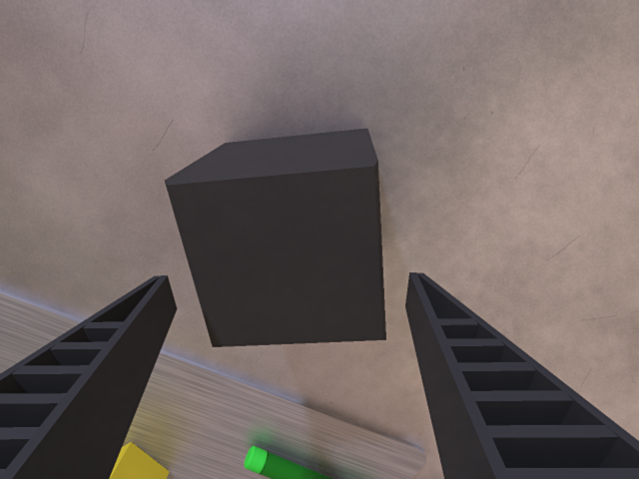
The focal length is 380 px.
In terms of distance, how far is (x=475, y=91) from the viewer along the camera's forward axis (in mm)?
129

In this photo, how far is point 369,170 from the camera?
89mm

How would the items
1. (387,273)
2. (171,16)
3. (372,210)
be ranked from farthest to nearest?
(387,273)
(171,16)
(372,210)

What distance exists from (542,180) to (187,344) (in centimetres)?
17.2

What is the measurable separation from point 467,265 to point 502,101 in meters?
0.065

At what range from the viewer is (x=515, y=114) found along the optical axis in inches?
5.16

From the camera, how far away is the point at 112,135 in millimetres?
144

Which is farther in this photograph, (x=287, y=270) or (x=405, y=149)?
(x=405, y=149)

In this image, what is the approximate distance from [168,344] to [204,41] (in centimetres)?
13.8

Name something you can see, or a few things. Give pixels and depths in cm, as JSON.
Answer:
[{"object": "cube", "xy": [285, 239], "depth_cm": 9.8}]

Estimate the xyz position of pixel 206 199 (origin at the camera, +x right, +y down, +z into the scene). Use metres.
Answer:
(-0.029, -0.010, 0.095)

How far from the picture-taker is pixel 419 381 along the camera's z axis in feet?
0.607

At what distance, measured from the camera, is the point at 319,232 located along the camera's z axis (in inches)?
3.80

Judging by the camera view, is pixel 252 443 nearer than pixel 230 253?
No

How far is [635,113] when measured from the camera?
0.128m

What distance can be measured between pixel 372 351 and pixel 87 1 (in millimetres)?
177

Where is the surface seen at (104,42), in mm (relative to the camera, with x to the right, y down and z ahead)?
(-75, -69, 130)

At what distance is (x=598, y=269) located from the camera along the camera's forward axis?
153 millimetres
